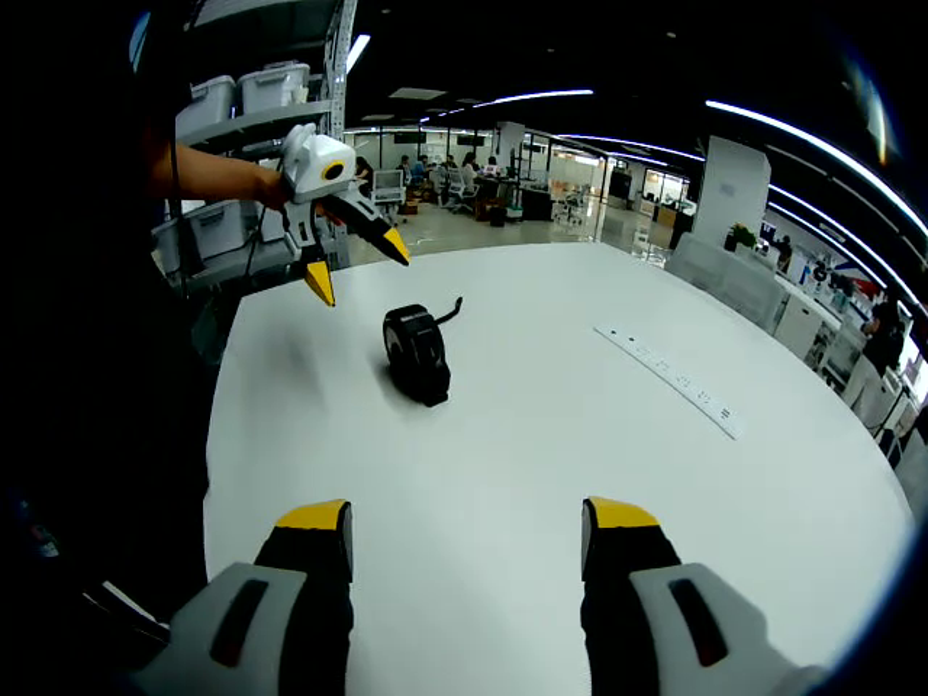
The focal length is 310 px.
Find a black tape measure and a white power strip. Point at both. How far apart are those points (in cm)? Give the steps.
Black tape measure: at (413, 344), depth: about 29.0 cm
White power strip: at (719, 413), depth: about 31.7 cm
Gap across the image: about 41.2 cm
Depth gap = 31.7 - 29.0 = 2.7 cm
Straight-line distance = sqrt(gap across the image^2 + depth gap^2) = sqrt(41.2^2 + 2.7^2) = 41.3 cm
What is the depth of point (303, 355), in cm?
37.7
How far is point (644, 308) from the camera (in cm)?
56.8
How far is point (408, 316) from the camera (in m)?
0.301
